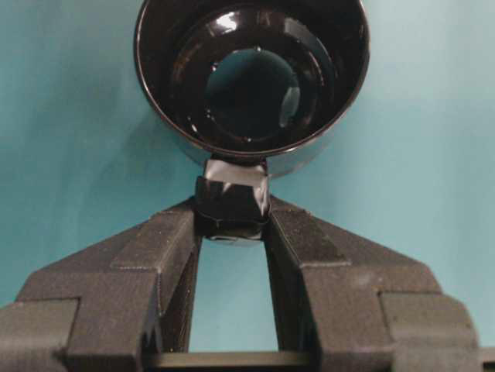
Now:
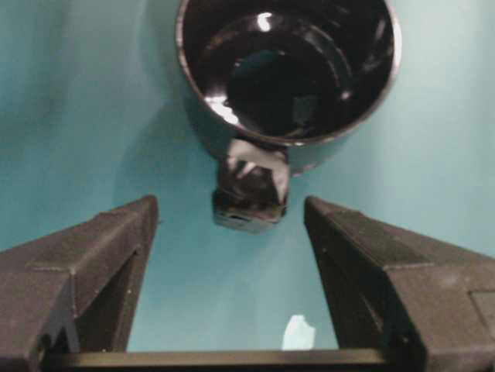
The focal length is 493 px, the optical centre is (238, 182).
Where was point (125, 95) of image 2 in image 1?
out of view
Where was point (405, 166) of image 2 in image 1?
out of view
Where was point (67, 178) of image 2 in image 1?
out of view
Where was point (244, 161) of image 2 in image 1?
moved
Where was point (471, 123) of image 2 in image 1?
out of view
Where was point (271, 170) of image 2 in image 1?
moved
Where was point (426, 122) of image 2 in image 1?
out of view
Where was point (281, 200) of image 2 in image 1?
moved
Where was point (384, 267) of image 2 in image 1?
on the gripper
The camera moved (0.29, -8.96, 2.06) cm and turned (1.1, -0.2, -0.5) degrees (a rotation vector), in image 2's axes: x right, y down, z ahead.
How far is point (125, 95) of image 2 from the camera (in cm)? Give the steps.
Match in image 1: out of view, so can't triangulate
Estimated depth ≈ 21.7 cm
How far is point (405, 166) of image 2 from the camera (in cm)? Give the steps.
Match in image 1: out of view, so can't triangulate
Estimated depth ≈ 21.6 cm
